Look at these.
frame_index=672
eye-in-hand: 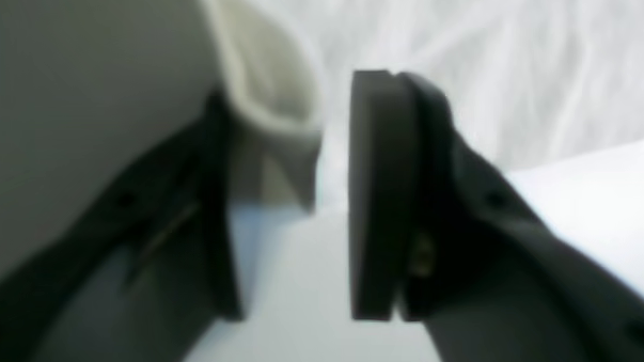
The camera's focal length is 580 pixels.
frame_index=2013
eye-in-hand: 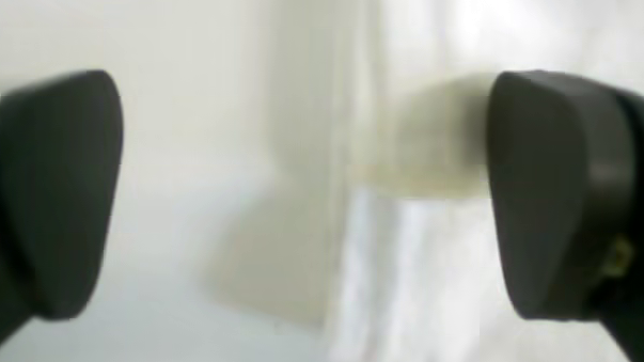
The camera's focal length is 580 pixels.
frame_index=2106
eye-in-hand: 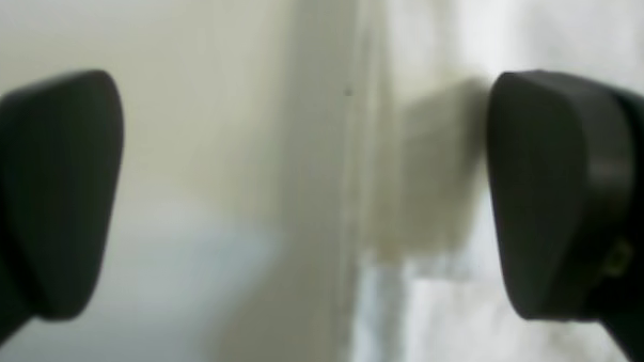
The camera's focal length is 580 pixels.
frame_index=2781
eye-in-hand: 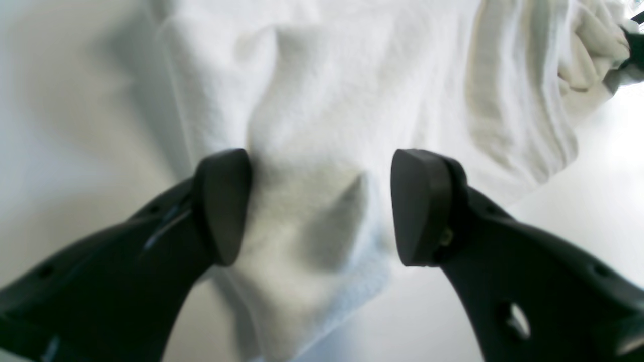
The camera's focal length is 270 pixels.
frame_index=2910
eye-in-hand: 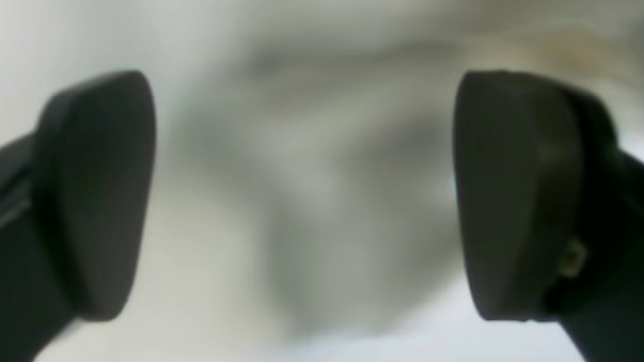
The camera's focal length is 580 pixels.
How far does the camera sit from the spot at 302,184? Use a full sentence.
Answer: The spot at 302,184 lies at roughly 0.126 m from the camera.
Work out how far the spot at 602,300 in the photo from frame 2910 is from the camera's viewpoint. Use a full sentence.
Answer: Looking through the camera, the spot at 602,300 in the photo from frame 2910 is about 0.080 m away.
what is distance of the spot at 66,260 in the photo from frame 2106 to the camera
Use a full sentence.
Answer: The z-distance from the camera to the spot at 66,260 in the photo from frame 2106 is 0.089 m.
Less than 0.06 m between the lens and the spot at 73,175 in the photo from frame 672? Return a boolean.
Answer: false
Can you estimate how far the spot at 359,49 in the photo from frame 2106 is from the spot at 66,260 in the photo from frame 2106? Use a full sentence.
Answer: A straight line from the spot at 66,260 in the photo from frame 2106 to the spot at 359,49 in the photo from frame 2106 would be 0.086 m long.
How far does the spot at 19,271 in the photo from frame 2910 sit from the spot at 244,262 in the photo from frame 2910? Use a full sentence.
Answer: The actual distance between the spot at 244,262 in the photo from frame 2910 and the spot at 19,271 in the photo from frame 2910 is close to 0.053 m.
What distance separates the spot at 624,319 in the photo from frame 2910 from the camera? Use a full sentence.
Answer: Judging by eye, the spot at 624,319 in the photo from frame 2910 is 0.077 m from the camera.
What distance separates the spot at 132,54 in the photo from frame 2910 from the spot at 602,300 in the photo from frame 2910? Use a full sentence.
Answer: A straight line from the spot at 132,54 in the photo from frame 2910 to the spot at 602,300 in the photo from frame 2910 would be 0.099 m long.
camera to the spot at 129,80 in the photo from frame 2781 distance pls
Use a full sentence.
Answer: From where the picture was taken, the spot at 129,80 in the photo from frame 2781 is about 0.109 m away.
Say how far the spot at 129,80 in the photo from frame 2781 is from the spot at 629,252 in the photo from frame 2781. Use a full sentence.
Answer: The spot at 129,80 in the photo from frame 2781 and the spot at 629,252 in the photo from frame 2781 are 0.342 m apart.
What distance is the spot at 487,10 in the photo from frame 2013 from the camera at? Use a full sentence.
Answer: The picture puts the spot at 487,10 in the photo from frame 2013 at a depth of 0.132 m.
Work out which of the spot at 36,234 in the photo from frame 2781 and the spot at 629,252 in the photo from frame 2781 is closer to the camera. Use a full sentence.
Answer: Of the spot at 36,234 in the photo from frame 2781 and the spot at 629,252 in the photo from frame 2781, nearest the camera position is the spot at 36,234 in the photo from frame 2781.
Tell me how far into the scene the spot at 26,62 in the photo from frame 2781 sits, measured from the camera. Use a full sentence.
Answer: The camera's distance to the spot at 26,62 in the photo from frame 2781 comes out to 0.099 m.
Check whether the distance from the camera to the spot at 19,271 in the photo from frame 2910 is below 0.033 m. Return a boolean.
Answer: false
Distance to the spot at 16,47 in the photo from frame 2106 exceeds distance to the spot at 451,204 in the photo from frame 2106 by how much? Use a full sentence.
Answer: Relative to the camera, the spot at 16,47 in the photo from frame 2106 is deeper than the spot at 451,204 in the photo from frame 2106 by 0.046 m.
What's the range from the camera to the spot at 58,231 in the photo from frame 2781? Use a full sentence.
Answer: The camera depth at the spot at 58,231 in the photo from frame 2781 is 0.092 m.
